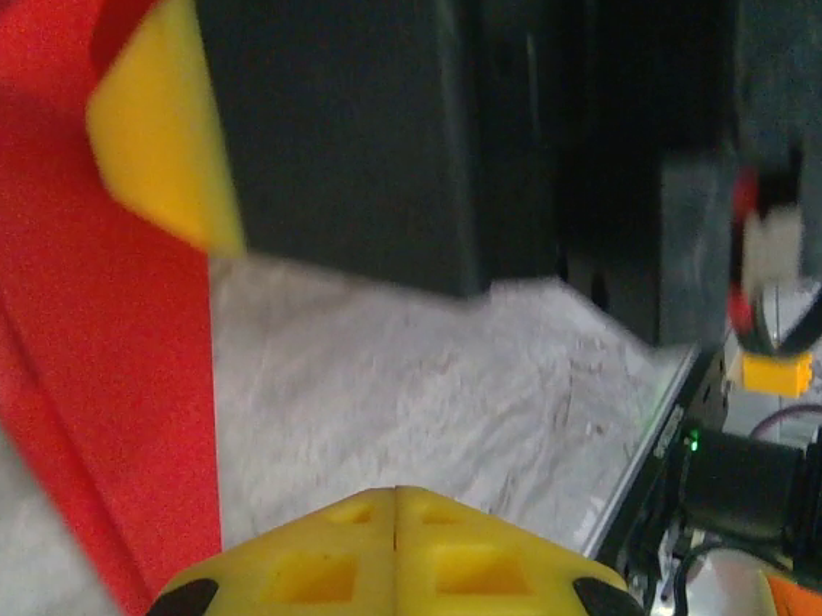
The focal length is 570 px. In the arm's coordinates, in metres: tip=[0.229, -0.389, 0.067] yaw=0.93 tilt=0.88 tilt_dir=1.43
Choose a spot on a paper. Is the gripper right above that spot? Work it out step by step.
Paper: pixel (86, 336)
Spot straight below the gripper: (225, 451)
Gap right in the image: about -0.030 m
Gap up in the image: about 0.029 m
Image right, in the arm's axes = (cos(yaw), sin(yaw)) = (cos(0.93), sin(0.93)) = (0.598, 0.802)
Image up, in the arm's axes = (-sin(yaw), cos(yaw)) = (-0.802, 0.598)
Move = gap right * image right + gap up * image up = -0.030 * (0.598, 0.802) + 0.029 * (-0.802, 0.598) = (-0.041, -0.007) m
Goal = tip + move = (0.229, -0.389) + (-0.041, -0.007) = (0.188, -0.396) m
Length of the move = sqrt((-0.041)^2 + (-0.007)^2) = 0.042 m
Lined up (within 0.02 m)? 0.042 >= 0.02, so no
